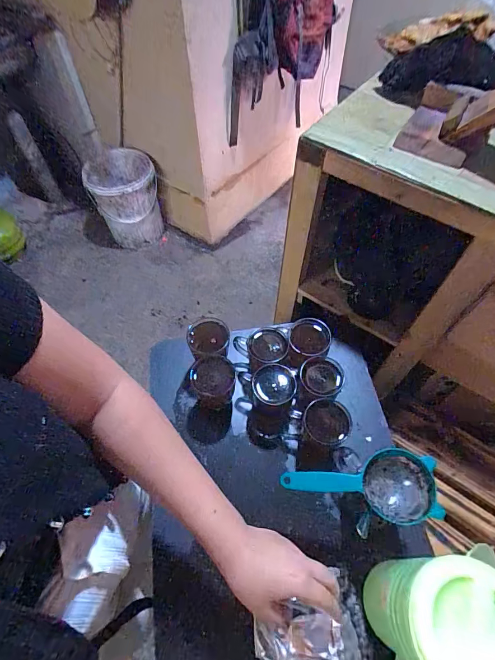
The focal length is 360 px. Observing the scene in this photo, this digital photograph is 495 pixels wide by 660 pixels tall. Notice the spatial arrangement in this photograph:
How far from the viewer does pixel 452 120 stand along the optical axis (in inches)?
19.51

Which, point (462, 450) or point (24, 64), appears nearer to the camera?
point (462, 450)

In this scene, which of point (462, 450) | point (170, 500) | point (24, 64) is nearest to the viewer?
point (170, 500)

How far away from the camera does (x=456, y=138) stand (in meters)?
0.496

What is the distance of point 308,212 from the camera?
0.659 m

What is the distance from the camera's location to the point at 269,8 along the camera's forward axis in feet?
2.654

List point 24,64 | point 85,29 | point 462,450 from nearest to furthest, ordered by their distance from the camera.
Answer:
1. point 462,450
2. point 85,29
3. point 24,64

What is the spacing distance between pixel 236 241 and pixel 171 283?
382 millimetres

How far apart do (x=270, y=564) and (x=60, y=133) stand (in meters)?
1.825

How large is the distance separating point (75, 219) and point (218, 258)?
728mm

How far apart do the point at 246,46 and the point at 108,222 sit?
0.906 meters

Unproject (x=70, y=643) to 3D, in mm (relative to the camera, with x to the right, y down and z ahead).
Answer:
(-150, 265, 305)

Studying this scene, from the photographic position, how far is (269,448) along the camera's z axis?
23.47 inches

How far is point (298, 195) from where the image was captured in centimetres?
63.7

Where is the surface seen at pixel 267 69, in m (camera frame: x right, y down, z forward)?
(0.070, -0.895, 1.236)

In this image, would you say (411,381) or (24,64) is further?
(24,64)

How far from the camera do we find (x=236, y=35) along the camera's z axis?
1045 mm

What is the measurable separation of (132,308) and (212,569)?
1.250 m

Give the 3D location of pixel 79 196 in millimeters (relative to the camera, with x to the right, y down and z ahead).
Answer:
(-779, -621, 1673)

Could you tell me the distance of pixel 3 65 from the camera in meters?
1.397

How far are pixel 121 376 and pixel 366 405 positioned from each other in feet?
1.435

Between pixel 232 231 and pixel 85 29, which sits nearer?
pixel 85 29

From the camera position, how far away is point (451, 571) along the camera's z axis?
1.123ft
